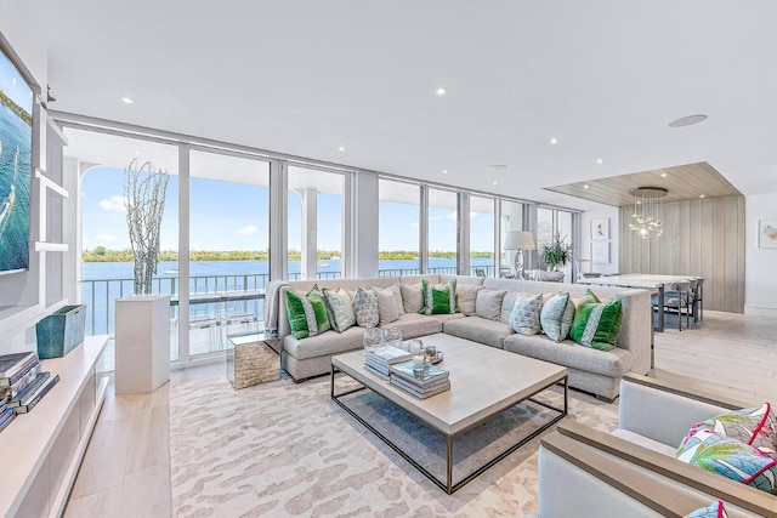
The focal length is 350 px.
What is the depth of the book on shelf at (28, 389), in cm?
167.6
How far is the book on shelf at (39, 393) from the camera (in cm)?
172.7
